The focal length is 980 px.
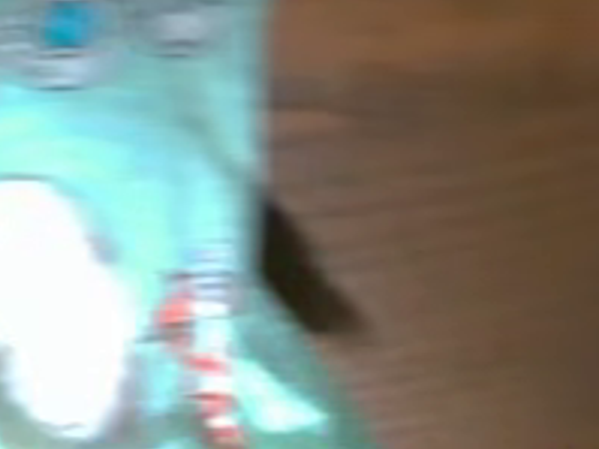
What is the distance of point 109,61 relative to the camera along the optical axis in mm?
116

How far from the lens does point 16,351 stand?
0.126m

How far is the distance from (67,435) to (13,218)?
0.033 m

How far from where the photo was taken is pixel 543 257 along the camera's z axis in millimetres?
181

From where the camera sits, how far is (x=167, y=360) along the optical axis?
134mm

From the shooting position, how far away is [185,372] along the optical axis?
136mm

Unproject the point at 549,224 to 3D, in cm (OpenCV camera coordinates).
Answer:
(4.2, 0.0, 17.9)

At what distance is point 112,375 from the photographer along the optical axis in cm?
13.2

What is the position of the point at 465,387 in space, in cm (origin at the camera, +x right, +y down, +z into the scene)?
(2.9, 3.0, 18.7)

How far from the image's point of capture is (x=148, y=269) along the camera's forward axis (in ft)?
0.421

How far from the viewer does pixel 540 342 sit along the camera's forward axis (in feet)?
0.618

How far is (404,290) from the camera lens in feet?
0.574

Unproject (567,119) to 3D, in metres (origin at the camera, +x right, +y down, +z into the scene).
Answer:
(0.043, -0.017, 0.171)
